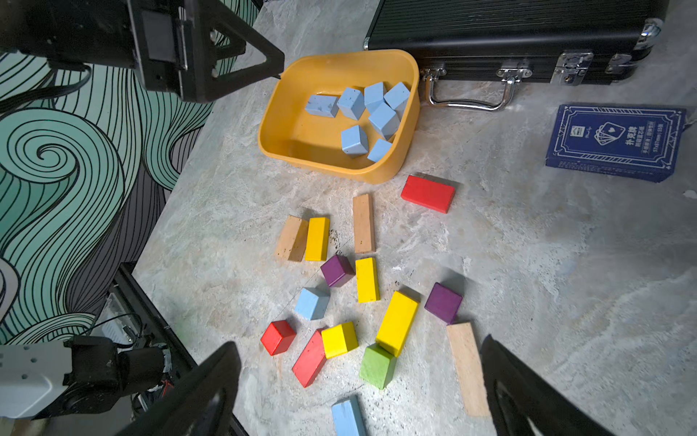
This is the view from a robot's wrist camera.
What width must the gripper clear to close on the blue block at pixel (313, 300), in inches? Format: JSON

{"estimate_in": 1.5}

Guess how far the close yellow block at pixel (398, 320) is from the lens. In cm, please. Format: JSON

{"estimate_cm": 28.2}

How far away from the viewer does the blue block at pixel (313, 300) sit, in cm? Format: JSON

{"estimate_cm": 31.7}

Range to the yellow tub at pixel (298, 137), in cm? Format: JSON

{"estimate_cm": 43.4}

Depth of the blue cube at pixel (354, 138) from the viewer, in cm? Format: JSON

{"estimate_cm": 35.0}

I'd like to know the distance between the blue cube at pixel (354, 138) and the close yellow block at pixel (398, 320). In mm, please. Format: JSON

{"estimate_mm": 230}

